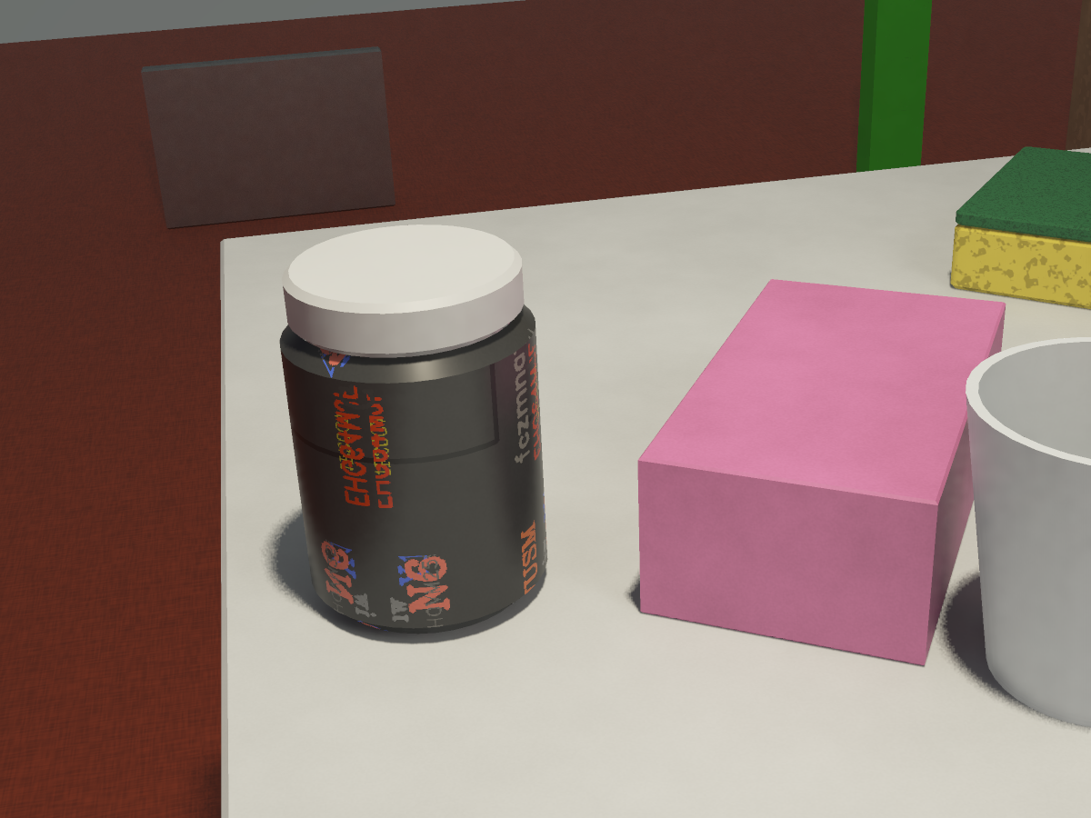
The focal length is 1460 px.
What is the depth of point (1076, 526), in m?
0.34
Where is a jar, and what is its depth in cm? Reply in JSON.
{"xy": [415, 424], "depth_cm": 37.9}
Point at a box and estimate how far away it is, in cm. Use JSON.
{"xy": [819, 470], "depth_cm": 38.6}
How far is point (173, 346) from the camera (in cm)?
225.8
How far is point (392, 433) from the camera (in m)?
0.38
